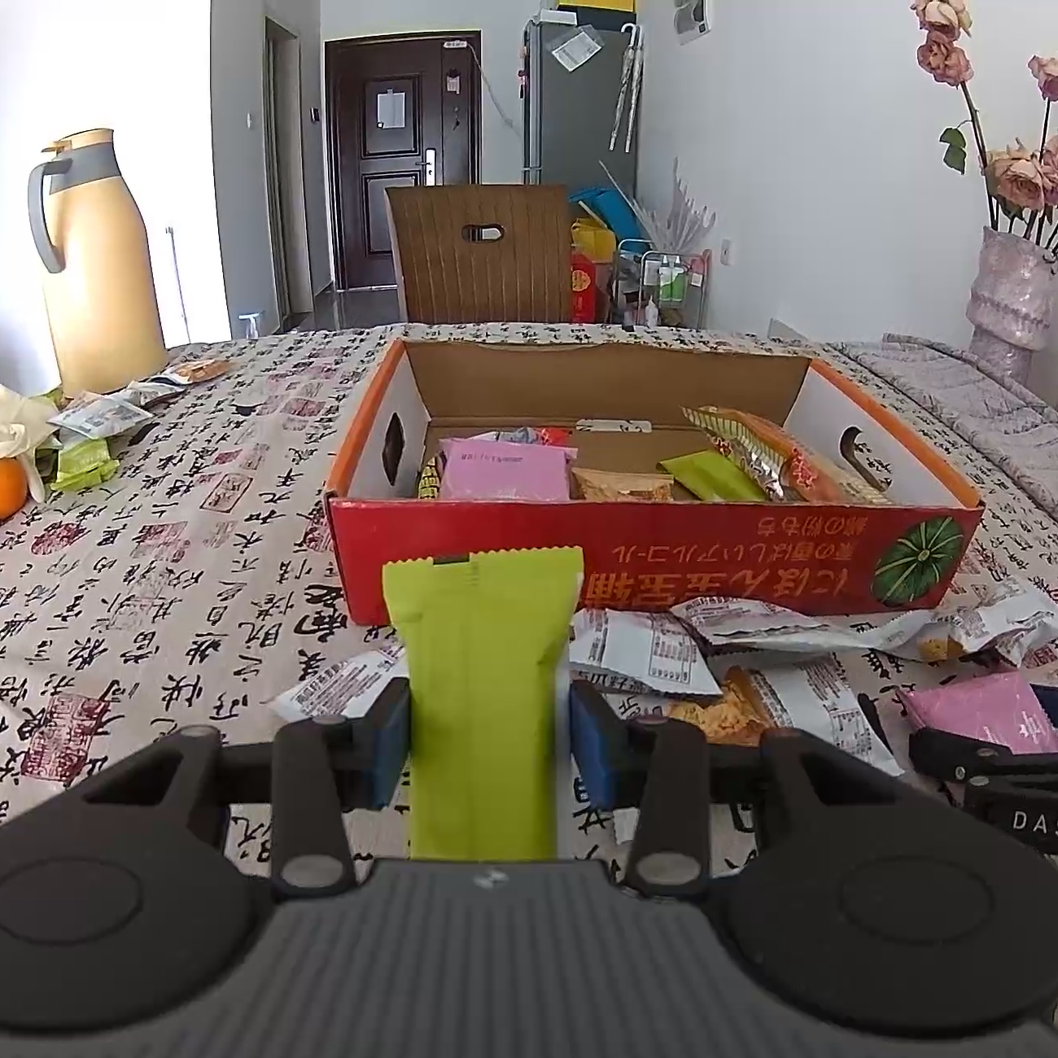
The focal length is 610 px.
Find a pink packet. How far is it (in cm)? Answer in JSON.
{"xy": [479, 468], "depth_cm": 29.0}
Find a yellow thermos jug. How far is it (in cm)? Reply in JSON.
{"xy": [90, 237], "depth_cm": 47.7}
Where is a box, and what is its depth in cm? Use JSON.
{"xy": [651, 556], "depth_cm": 24.9}
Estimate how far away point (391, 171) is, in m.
3.948
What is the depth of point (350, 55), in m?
3.358
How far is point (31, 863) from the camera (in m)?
0.047
